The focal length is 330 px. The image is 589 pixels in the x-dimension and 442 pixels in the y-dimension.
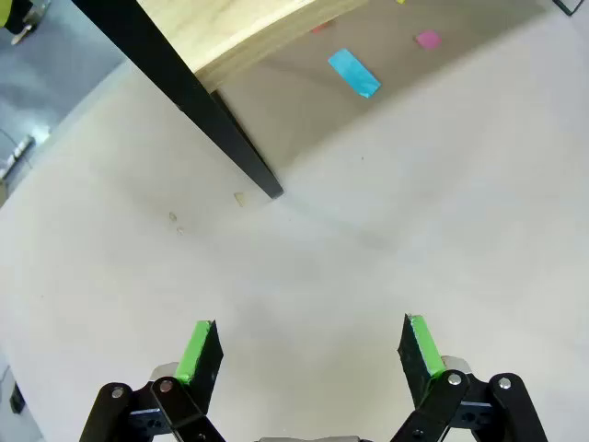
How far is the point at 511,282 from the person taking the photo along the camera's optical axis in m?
0.218

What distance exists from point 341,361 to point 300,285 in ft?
0.209

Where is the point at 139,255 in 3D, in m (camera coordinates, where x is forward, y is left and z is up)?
(0.261, 0.137, -0.025)

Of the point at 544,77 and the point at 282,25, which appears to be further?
the point at 544,77

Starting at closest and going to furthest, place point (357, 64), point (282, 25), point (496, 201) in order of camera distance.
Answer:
1. point (282, 25)
2. point (496, 201)
3. point (357, 64)

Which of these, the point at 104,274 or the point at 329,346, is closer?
the point at 329,346

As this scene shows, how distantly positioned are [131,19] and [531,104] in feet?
1.000

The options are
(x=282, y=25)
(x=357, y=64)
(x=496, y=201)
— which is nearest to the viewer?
(x=282, y=25)

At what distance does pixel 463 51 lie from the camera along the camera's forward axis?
0.815ft

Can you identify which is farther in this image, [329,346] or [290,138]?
[290,138]

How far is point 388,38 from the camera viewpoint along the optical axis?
0.261 meters

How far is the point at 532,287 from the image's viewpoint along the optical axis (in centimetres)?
21.4

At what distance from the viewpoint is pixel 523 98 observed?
234 mm

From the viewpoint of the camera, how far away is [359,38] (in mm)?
264

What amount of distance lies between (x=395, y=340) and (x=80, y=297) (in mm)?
281

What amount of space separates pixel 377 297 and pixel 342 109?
0.148m

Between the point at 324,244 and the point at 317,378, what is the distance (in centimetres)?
10.0

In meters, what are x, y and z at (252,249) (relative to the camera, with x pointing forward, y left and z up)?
(0.249, 0.036, -0.017)

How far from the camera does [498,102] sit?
23.7 centimetres

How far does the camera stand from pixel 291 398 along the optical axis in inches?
9.04

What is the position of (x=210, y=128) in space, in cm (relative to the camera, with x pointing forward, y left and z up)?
(12.3, 3.5, 3.8)

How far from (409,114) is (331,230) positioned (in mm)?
112

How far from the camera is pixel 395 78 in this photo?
25.3 cm
